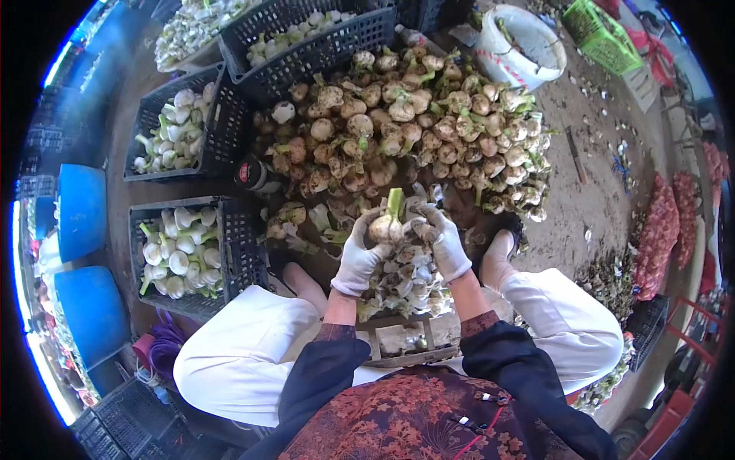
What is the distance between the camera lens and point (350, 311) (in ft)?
1.252

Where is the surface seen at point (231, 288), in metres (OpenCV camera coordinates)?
(-0.333, 0.121, 0.457)

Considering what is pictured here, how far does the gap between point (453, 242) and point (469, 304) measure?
0.110 meters

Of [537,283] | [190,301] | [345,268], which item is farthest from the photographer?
[190,301]

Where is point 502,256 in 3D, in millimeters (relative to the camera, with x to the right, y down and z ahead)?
(333, 59, 571)

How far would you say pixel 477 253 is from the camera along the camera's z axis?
0.637 meters

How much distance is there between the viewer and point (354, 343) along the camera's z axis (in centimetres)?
36.6

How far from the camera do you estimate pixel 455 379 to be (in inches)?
10.43

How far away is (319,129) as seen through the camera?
1.655 feet

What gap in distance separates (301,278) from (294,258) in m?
0.099

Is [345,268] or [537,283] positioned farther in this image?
[537,283]

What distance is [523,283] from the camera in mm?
459

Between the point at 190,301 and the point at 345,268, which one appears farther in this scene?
the point at 190,301

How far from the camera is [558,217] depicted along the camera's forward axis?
64.6 cm

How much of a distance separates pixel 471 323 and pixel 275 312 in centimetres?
39.1

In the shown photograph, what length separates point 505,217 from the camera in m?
0.616

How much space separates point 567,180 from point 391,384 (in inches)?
33.82

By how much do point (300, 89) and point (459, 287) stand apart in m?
0.605

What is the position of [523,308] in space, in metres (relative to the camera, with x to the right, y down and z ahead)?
(0.324, 0.163, 0.438)

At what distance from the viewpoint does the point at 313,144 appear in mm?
545

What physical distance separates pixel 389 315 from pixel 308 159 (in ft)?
1.585

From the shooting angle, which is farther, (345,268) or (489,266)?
(489,266)

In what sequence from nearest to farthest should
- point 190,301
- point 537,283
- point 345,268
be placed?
point 345,268, point 537,283, point 190,301
